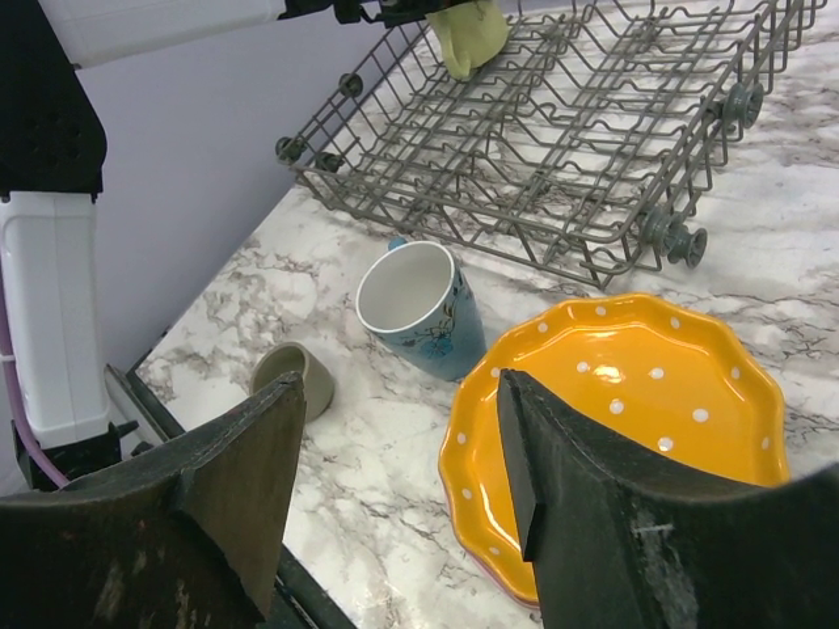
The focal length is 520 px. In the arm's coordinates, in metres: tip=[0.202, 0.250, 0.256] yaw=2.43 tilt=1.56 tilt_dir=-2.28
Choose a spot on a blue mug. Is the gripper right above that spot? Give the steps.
Blue mug: pixel (414, 300)
Going straight down, the gripper lands at: (585, 570)
Offset right in the image ≈ -0.086 m
Offset up in the image ≈ 0.203 m
Image right, in the arm's axes = (cos(yaw), sin(yaw)) = (cos(2.43), sin(2.43)) = (-0.757, 0.653)
Image up, in the arm's axes = (-sin(yaw), cos(yaw)) = (-0.653, -0.757)
Move = offset right * image right + offset up * image up = -0.086 * (-0.757, 0.653) + 0.203 * (-0.653, -0.757) = (-0.067, -0.210) m
New position = tip + move = (0.202, 0.250) + (-0.067, -0.210) = (0.135, 0.040) m
Distance to move = sqrt((-0.067)^2 + (-0.210)^2) = 0.220 m
Lined up (within 0.02 m)? 0.220 >= 0.02, so no
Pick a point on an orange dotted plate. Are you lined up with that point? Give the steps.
Orange dotted plate: pixel (657, 370)
Going straight down, the gripper lands at: (585, 570)
Offset right in the image ≈ 0.075 m
Offset up in the image ≈ 0.094 m
Image right, in the arm's axes = (cos(yaw), sin(yaw)) = (cos(2.43), sin(2.43)) = (-0.757, 0.653)
Image up, in the arm's axes = (-sin(yaw), cos(yaw)) = (-0.653, -0.757)
Move = offset right * image right + offset up * image up = 0.075 * (-0.757, 0.653) + 0.094 * (-0.653, -0.757) = (-0.118, -0.022) m
New position = tip + move = (0.202, 0.250) + (-0.118, -0.022) = (0.084, 0.228) m
Distance to move = sqrt((-0.118)^2 + (-0.022)^2) = 0.120 m
Lined up (within 0.02 m)? 0.120 >= 0.02, so no
